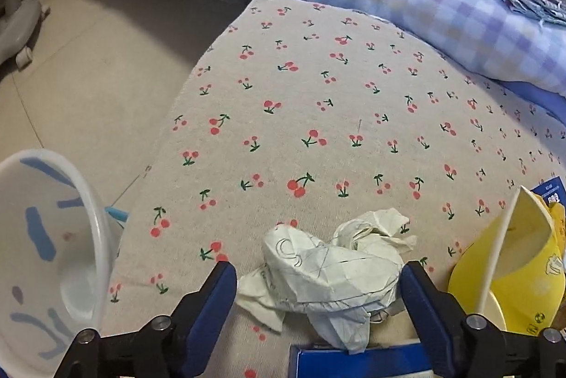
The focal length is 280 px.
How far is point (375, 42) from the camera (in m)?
0.251
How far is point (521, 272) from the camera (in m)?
0.125
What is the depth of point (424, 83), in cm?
24.7
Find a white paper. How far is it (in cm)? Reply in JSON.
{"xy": [337, 281], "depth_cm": 10.7}
